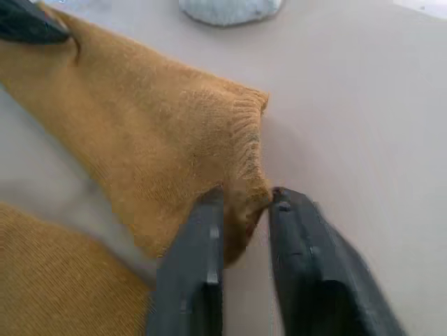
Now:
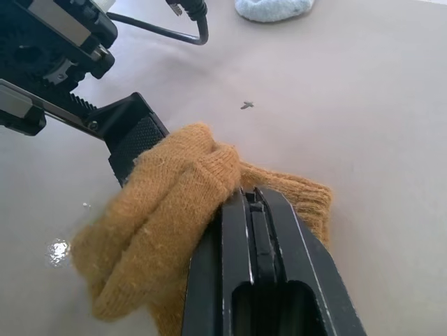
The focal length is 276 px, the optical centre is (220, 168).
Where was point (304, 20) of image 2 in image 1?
[267, 24]
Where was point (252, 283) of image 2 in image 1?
on the gripper
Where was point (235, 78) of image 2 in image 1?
hidden
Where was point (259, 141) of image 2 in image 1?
hidden
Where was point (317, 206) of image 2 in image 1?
moved
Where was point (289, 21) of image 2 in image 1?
[247, 26]
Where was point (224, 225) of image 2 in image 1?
on the gripper
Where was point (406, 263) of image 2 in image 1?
out of view
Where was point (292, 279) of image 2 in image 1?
on the gripper
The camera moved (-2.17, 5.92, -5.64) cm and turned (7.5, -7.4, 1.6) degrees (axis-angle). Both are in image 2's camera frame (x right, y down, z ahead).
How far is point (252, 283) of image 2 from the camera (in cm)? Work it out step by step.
Same point in image 1: it moves with the camera, so can't triangulate
Depth by eye ~ 5.5 cm
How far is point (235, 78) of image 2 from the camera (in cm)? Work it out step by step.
Same point in image 1: hidden, so can't triangulate
Depth by eye ~ 20.2 cm
